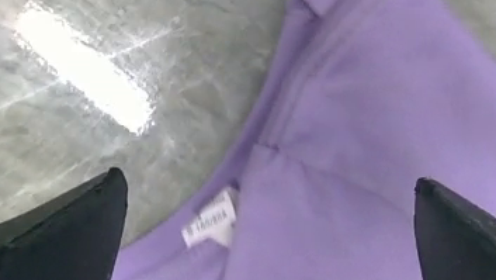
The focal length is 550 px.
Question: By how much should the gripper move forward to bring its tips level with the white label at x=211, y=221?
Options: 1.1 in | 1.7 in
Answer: 1.7 in

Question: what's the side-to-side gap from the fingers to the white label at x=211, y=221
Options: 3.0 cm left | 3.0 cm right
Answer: 3.0 cm left

